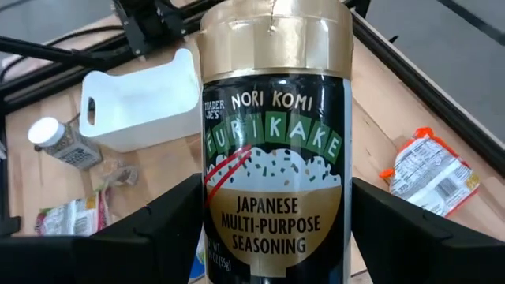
**Question:** To back away from the seasoning jar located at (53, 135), should the gripper move toward the right or left side of the image?
A: left B: right
**Answer:** B

**Question:** Cropping steadily from the left border, which object starts losing pixels first: the red-and-white packet located at (434, 180) or the seasoning jar?
A: the seasoning jar B: the red-and-white packet
**Answer:** A

**Question:** Which side of centre would the red-and-white packet located at (434, 180) appear on in a copy of this photo wrongly mirrored left-to-right twice, right or left?
A: right B: left
**Answer:** A

